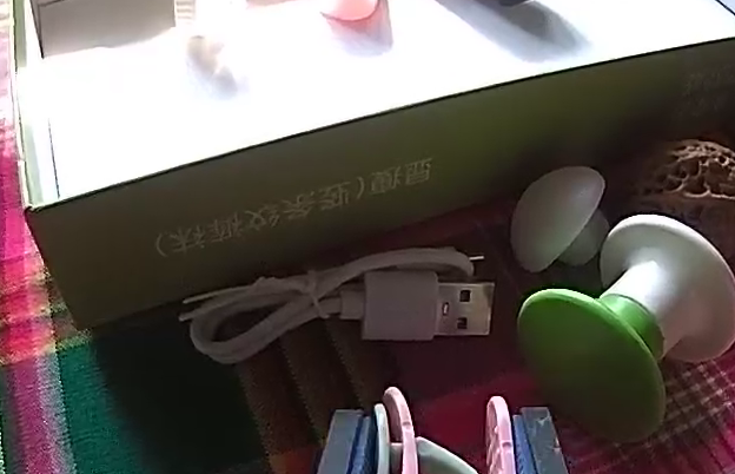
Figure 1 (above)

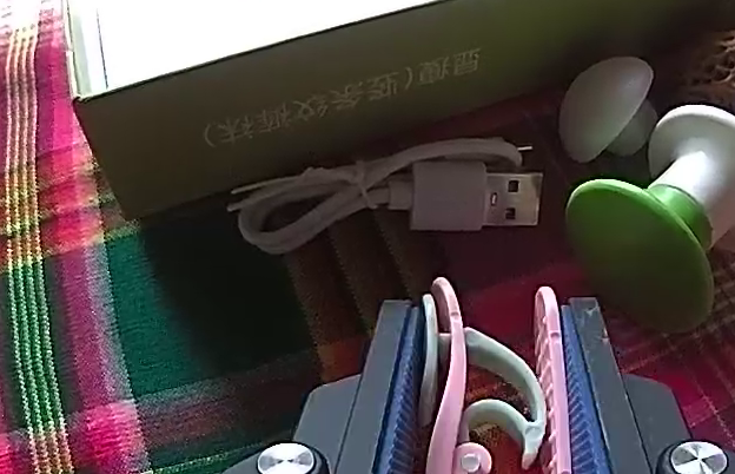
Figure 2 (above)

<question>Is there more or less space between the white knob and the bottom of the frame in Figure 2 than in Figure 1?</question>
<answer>more</answer>
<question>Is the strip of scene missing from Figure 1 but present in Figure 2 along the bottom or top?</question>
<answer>bottom</answer>
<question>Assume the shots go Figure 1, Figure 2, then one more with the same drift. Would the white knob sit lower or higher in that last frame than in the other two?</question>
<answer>higher</answer>
